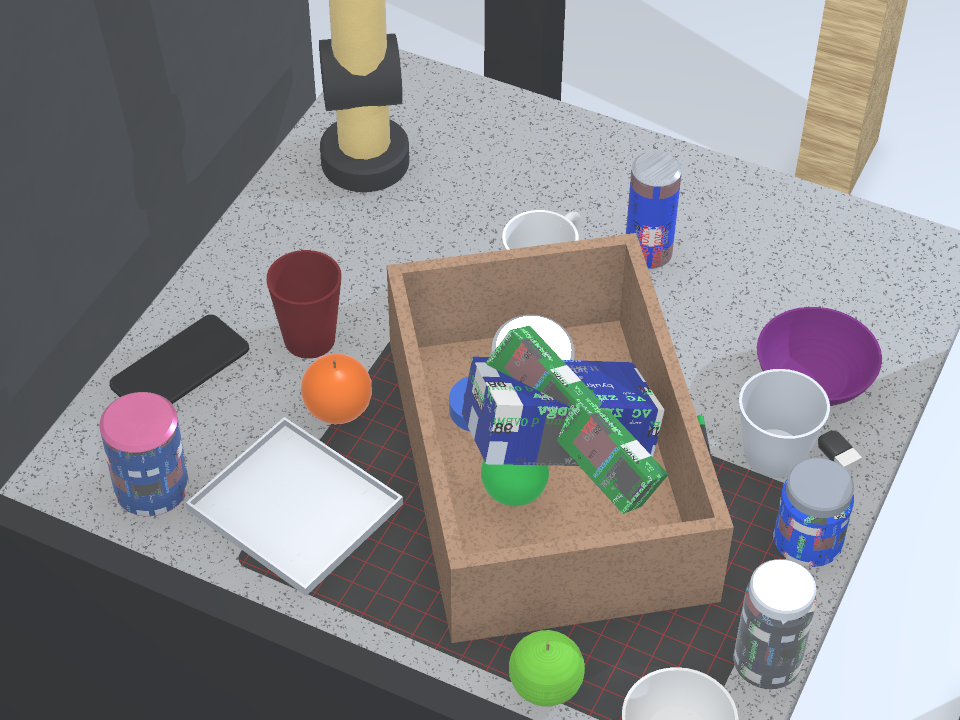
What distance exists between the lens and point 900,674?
281.8 centimetres

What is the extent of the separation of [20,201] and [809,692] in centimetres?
140.2

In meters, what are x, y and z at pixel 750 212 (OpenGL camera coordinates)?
(0.305, 0.166, -2.208)

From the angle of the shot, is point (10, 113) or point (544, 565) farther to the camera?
point (10, 113)

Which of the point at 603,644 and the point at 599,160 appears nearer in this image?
the point at 603,644

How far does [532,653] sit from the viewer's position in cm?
175.2

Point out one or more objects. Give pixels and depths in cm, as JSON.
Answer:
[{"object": "tray", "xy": [295, 505], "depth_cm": 193.1}, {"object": "phone", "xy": [183, 361], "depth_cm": 204.7}]

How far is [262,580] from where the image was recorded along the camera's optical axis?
6.157ft

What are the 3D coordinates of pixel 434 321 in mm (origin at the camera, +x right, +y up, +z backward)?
(-47, 40, -2042)

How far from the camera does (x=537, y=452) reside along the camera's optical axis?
186.3 centimetres

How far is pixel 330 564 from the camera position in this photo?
1874mm

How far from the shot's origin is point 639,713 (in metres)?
1.769

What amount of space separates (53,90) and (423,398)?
1.597 ft

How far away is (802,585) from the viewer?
5.647 feet

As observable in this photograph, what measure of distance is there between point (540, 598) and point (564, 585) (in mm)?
27

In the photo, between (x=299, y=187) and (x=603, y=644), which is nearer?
(x=603, y=644)

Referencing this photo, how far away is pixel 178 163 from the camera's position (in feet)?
7.379

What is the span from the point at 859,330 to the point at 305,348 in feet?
1.900
